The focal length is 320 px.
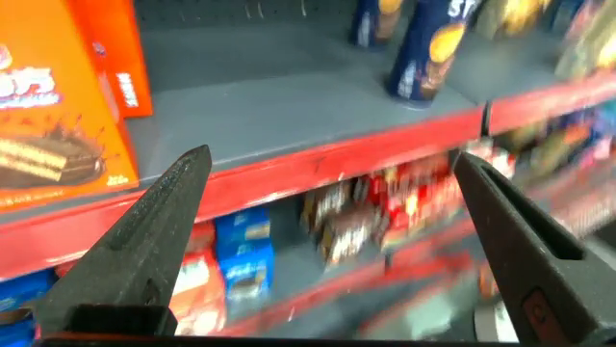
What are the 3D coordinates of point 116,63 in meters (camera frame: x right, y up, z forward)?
(-0.170, 0.101, 0.272)

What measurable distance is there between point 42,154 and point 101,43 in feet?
0.359

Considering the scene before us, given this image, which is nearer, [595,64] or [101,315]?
[101,315]

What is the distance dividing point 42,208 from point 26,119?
0.265 feet

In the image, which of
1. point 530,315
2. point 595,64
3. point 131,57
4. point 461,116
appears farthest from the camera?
point 595,64

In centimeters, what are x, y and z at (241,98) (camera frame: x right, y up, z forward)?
(-7.9, 9.1, 36.1)

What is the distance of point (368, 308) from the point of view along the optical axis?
1081 millimetres

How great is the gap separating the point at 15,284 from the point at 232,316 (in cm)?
34.2

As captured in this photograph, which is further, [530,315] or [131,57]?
[131,57]

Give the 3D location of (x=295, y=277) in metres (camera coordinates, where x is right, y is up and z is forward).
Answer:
(-0.030, -0.213, 0.671)

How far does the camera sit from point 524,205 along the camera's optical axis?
95 millimetres

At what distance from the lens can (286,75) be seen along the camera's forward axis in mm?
411

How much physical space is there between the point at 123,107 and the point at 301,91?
0.197 meters

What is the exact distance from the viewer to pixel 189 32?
17.92 inches

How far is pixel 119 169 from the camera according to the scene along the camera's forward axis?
239 mm

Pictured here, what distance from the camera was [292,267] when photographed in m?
0.683

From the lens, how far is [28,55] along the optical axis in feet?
0.536

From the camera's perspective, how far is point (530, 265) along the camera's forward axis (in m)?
0.083

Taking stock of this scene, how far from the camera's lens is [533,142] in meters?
0.986

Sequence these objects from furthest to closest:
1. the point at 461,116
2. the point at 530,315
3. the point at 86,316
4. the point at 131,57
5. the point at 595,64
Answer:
the point at 595,64 > the point at 461,116 > the point at 131,57 > the point at 530,315 > the point at 86,316

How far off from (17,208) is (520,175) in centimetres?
104.0

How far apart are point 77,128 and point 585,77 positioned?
72.0cm

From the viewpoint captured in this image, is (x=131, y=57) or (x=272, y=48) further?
(x=272, y=48)
